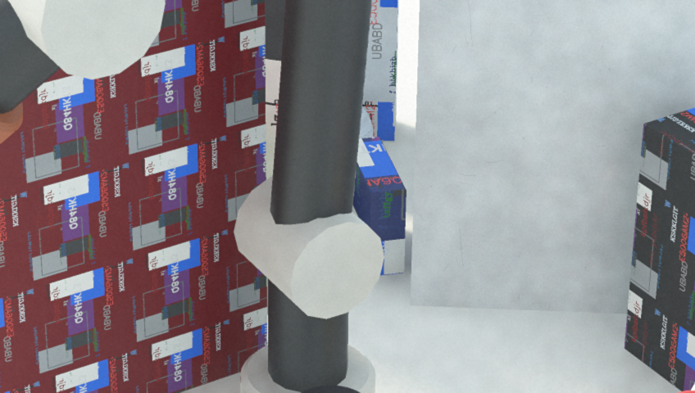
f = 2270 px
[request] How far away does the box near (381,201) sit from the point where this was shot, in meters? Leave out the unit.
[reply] 1.60
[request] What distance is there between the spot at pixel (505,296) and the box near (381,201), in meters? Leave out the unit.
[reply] 0.11
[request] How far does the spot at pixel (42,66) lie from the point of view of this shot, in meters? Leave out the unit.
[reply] 1.13
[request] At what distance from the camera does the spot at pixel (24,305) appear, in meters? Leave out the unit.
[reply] 1.40
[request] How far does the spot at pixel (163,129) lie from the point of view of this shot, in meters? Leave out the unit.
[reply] 1.40
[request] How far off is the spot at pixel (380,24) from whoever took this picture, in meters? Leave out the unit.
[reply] 1.76
